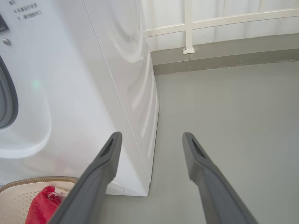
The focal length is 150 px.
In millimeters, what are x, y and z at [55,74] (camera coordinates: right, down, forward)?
(-109, -43, 173)

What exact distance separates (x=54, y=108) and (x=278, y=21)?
1207mm

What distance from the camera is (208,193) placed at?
2.56 inches

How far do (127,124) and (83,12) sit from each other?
17.3 centimetres

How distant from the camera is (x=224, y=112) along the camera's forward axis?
0.590 metres

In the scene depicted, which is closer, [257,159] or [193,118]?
[257,159]

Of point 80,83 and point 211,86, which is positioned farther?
point 211,86

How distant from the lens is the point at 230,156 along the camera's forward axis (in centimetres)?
45.2

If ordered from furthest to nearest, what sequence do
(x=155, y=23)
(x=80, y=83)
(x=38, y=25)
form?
(x=155, y=23)
(x=80, y=83)
(x=38, y=25)

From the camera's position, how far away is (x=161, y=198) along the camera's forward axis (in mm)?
403

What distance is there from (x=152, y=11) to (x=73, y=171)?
869 millimetres

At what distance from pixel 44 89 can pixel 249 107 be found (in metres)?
0.649

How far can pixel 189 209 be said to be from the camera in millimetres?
371

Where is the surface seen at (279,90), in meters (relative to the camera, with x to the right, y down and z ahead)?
(0.528, -0.087, 0.615)

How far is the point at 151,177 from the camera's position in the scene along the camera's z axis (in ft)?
1.390

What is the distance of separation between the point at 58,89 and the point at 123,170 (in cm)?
19.6

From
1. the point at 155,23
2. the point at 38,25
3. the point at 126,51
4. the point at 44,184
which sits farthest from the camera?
the point at 155,23

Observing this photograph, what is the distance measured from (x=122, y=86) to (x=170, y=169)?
31.2cm

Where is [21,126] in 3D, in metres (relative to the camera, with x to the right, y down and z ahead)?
(-0.241, 0.026, 0.277)

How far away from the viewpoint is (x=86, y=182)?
6.4 cm

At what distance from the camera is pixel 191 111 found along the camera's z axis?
0.627m

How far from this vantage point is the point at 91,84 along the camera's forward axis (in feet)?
0.581

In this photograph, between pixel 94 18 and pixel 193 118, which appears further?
pixel 193 118
